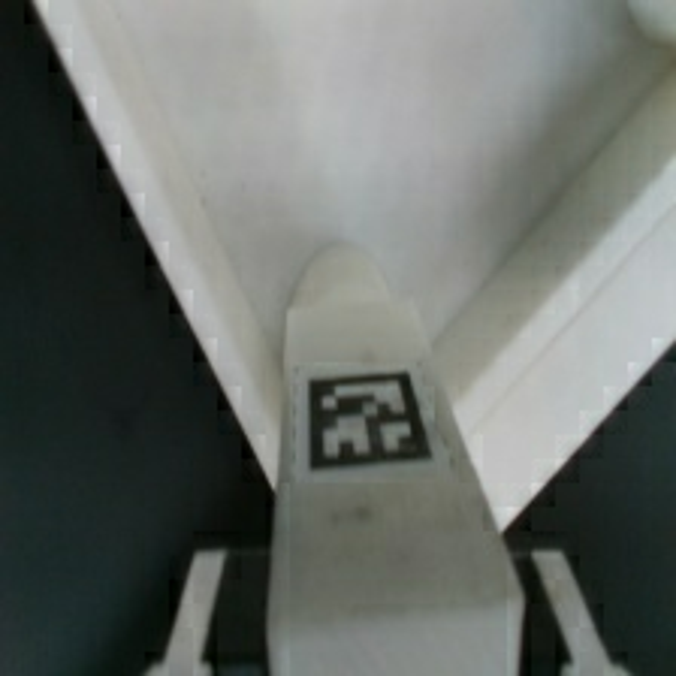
Give me the depth of the spot at (22, 508). -> Roughly 15.1 centimetres.
For the log: distance between the spot at (267, 76) and the spot at (484, 448)? -> ~8.4 centimetres
Depth estimate for the spot at (614, 490), please. -> Approximately 17.2 centimetres.
